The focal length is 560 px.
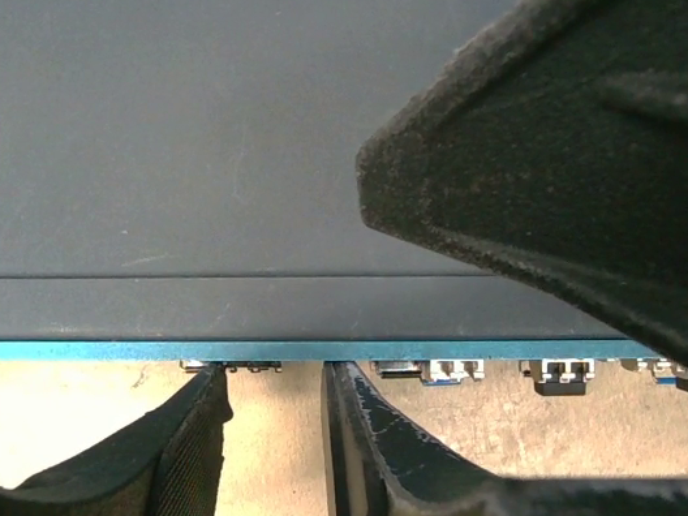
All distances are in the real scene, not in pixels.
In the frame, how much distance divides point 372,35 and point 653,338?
112 mm

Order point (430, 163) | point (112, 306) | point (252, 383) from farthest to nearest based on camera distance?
point (252, 383), point (112, 306), point (430, 163)

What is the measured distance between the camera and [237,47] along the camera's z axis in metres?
0.142

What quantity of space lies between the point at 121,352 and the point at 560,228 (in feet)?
0.371

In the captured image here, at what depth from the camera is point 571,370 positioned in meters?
0.149

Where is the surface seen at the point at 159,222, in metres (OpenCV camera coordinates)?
(-0.047, -0.009, 0.139)

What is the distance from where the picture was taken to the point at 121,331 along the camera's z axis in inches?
5.40

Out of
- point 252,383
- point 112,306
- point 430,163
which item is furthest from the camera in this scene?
point 252,383

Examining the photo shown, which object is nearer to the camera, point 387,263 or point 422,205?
point 422,205

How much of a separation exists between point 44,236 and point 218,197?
0.045 meters

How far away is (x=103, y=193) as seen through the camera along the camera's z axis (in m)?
0.139

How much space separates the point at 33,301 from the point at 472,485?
0.381ft

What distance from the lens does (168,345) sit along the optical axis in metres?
0.137

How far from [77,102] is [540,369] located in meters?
0.138

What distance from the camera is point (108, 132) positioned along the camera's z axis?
0.458 ft

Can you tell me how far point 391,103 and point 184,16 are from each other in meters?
0.057

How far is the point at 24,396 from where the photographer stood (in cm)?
17.4

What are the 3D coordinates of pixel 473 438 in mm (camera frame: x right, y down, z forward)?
(41, 58, 180)

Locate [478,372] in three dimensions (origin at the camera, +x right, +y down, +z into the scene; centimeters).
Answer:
(3.5, 3.0, 14.8)

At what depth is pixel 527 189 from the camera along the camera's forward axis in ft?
0.196

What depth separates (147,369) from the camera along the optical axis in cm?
17.7

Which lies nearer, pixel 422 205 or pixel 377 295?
pixel 422 205

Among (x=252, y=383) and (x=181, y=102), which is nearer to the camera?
(x=181, y=102)
